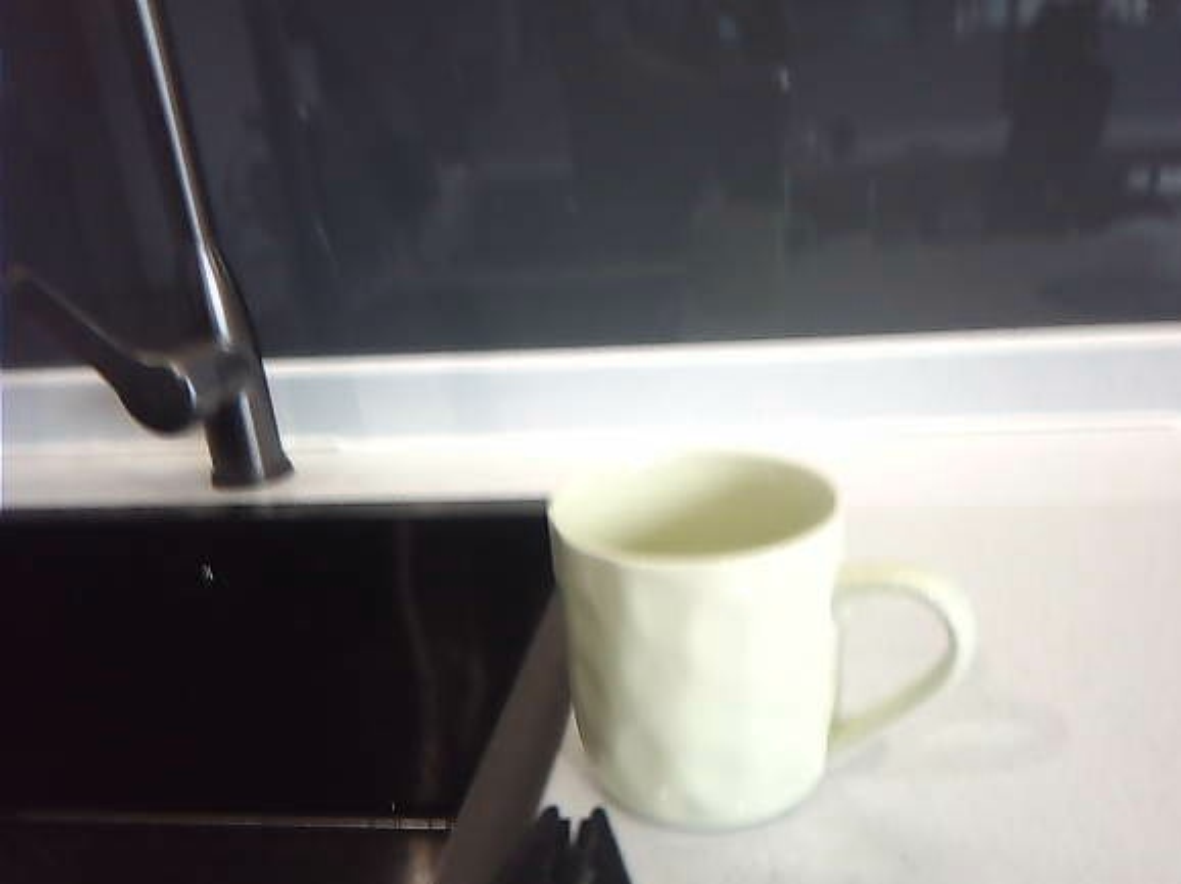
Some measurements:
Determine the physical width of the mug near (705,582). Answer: Roughly 115 mm.
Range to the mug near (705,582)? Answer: The depth is 242 mm.
